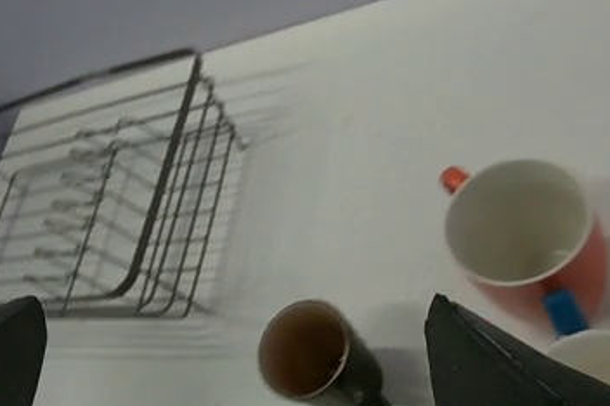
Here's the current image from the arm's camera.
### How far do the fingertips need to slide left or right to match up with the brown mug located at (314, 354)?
1.8 inches to the right.

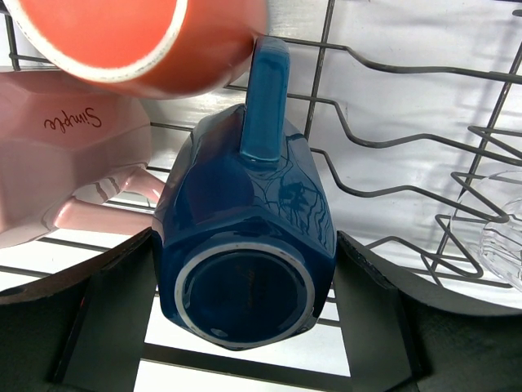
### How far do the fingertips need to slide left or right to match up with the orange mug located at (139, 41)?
1.2 inches to the left.

